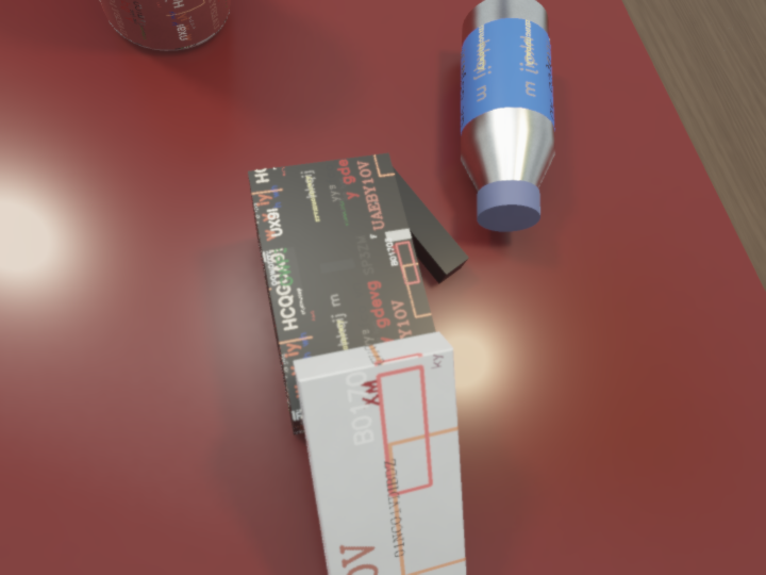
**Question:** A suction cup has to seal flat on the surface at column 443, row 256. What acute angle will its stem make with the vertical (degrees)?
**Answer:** 0 deg.

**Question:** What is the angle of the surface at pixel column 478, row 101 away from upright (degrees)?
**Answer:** 34 deg.

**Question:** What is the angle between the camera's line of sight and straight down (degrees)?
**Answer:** 20 deg.

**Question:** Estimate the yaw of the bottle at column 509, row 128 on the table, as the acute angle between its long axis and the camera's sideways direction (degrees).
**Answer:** 87 deg.

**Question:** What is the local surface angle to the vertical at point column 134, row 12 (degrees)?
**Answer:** 0 deg.

